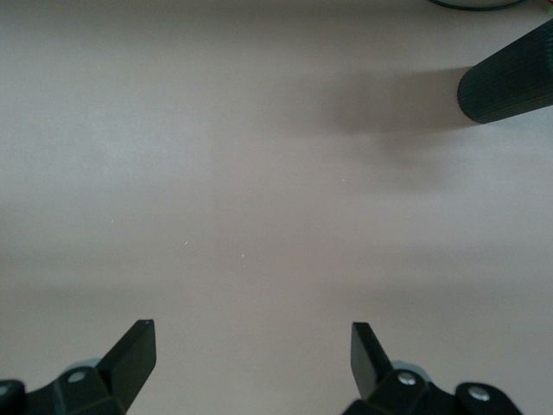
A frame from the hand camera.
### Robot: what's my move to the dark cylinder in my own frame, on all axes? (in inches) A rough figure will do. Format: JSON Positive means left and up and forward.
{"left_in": -12, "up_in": 7, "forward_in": 11}

